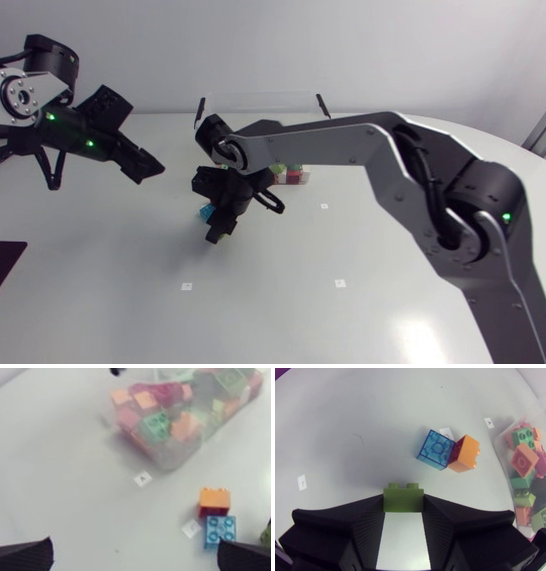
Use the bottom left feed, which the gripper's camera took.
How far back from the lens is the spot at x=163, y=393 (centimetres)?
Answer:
~19.9 cm
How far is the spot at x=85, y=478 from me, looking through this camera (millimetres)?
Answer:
~332 mm
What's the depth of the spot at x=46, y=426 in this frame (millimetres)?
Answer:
~396 mm
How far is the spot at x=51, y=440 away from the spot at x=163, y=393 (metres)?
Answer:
~0.232 m
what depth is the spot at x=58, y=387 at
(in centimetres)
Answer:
~44.6 cm
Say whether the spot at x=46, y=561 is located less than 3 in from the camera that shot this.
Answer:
no
